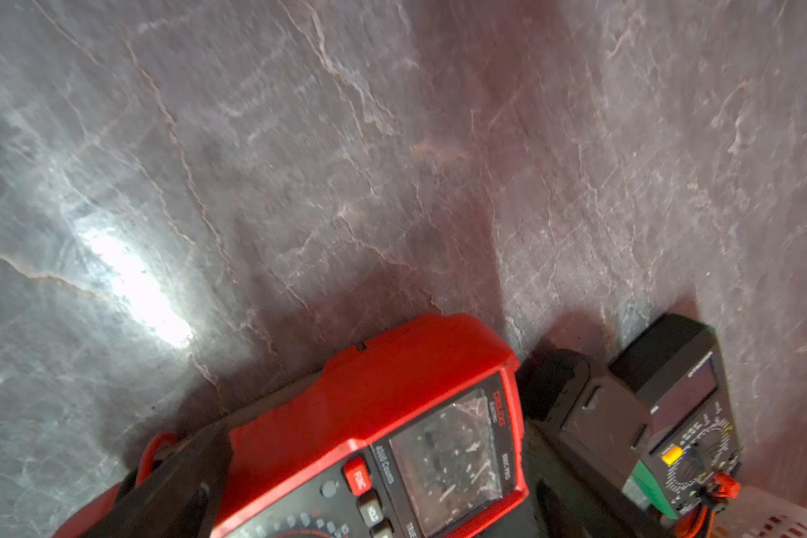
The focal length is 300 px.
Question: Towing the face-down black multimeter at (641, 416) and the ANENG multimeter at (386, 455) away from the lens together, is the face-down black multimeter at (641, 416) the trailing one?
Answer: no

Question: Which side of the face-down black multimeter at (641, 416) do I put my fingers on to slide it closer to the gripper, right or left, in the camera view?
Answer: right

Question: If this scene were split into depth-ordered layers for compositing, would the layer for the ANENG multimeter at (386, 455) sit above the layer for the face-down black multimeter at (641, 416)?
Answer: yes

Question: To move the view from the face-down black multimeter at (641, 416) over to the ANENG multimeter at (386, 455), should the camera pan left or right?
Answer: left

